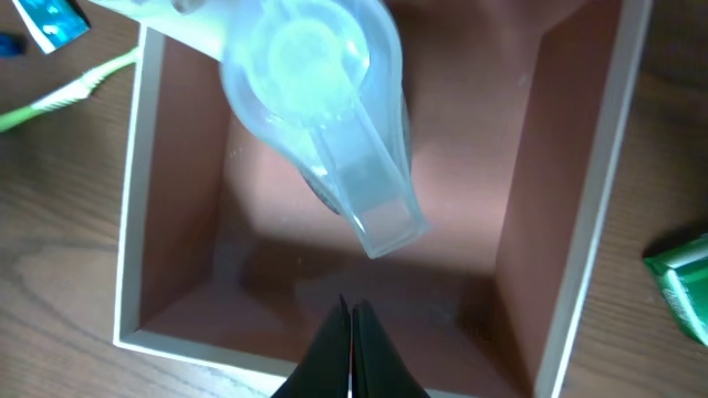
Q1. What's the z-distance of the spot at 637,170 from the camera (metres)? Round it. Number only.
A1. 0.22

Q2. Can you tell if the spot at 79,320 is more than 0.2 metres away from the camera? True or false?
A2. True.

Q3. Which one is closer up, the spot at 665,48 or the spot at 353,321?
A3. spot at 353,321

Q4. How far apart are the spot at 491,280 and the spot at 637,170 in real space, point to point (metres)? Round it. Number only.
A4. 0.11

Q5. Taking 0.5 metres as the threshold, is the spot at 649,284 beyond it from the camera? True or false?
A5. False.

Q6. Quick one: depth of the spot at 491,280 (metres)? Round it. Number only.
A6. 0.23

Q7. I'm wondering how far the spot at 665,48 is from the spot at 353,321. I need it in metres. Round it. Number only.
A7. 0.26

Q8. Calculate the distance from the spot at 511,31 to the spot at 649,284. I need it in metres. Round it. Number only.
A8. 0.18

